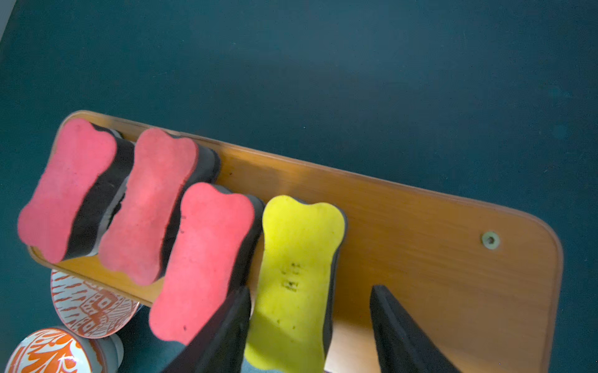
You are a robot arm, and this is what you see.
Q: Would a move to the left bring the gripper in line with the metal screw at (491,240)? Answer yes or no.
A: No
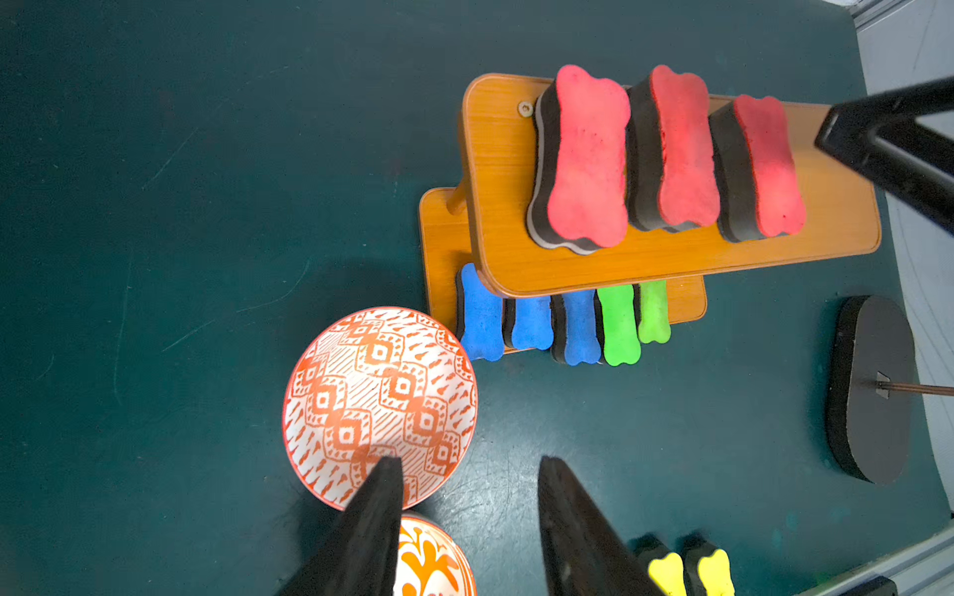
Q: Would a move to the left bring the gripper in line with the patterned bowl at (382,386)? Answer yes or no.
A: Yes
